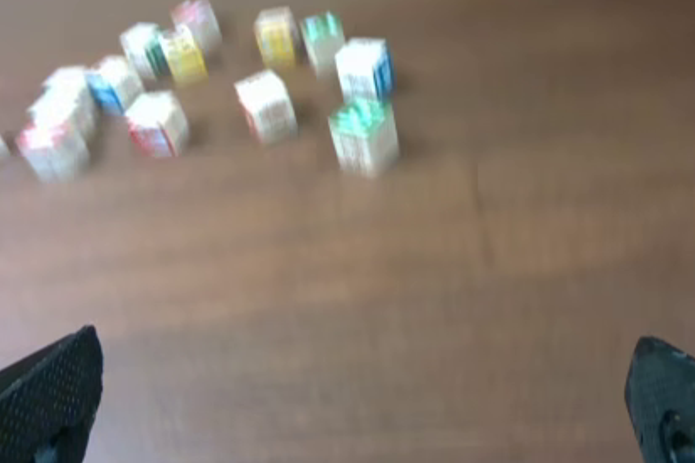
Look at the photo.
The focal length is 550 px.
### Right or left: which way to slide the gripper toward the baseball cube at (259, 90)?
Left.

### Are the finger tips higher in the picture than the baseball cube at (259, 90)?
No.

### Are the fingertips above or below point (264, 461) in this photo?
Above.

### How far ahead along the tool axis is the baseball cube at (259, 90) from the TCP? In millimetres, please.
Around 305 millimetres.

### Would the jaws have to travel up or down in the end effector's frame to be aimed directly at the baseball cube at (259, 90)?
Down.

